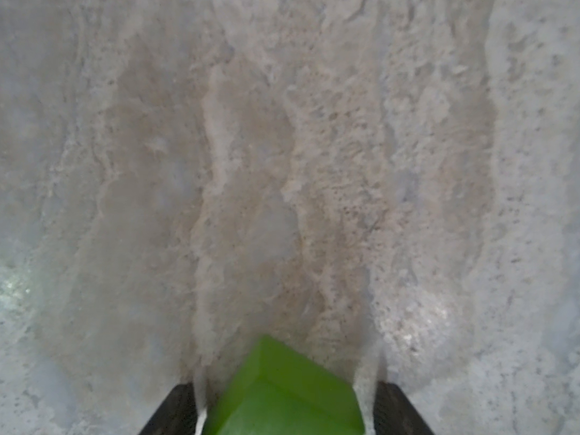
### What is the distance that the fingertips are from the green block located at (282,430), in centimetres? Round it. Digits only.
1

